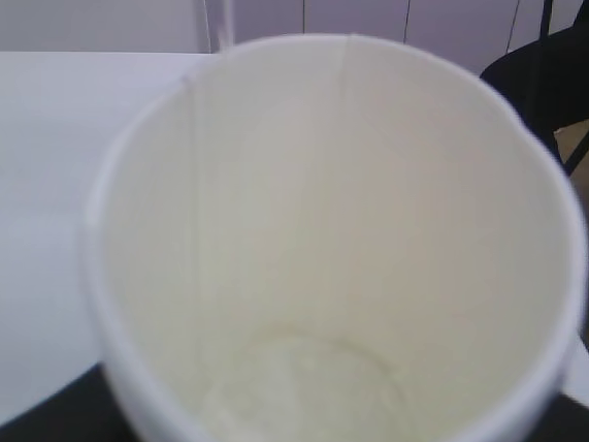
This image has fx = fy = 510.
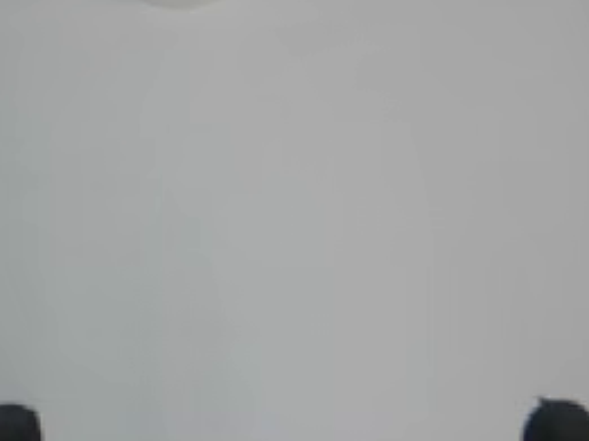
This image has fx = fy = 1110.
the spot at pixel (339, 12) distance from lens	513 mm.
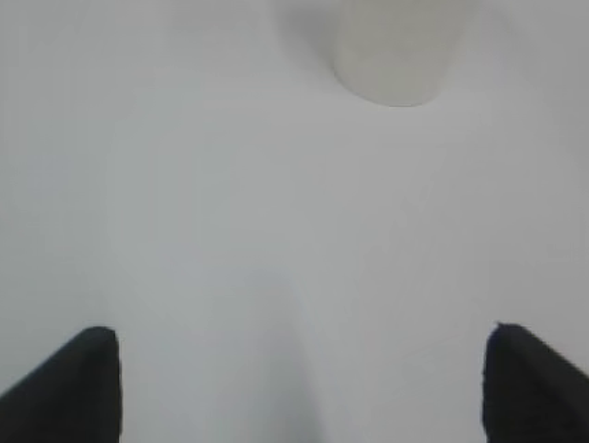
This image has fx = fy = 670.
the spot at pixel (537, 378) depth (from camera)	98 mm.
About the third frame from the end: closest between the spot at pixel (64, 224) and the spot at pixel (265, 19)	The spot at pixel (64, 224).
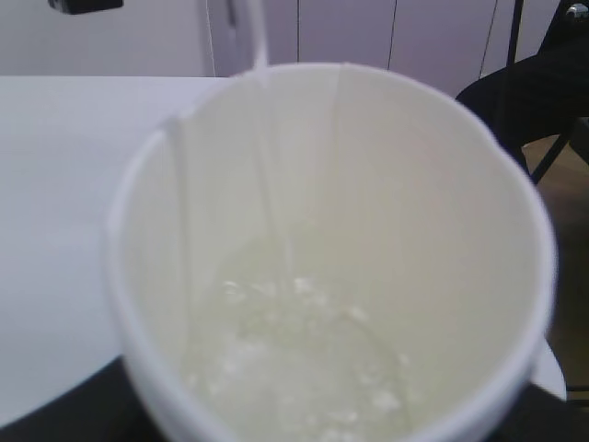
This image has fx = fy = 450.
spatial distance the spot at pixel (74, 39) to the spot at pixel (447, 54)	1380 mm.
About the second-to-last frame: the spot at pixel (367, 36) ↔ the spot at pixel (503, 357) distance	201 mm.
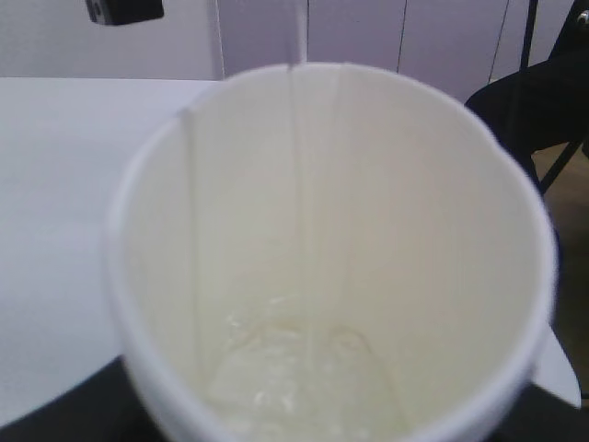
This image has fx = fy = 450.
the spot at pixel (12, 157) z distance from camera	369 mm.
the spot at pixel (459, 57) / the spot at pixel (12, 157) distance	1688 mm.
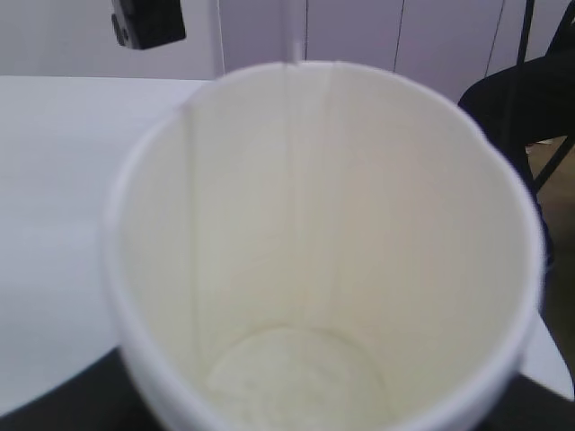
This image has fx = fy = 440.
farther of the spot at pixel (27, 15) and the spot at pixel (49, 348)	The spot at pixel (27, 15).
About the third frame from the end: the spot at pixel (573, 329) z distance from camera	1207 mm.
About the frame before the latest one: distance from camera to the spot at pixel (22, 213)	307 mm.
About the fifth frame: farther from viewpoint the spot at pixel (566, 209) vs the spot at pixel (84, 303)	The spot at pixel (566, 209).
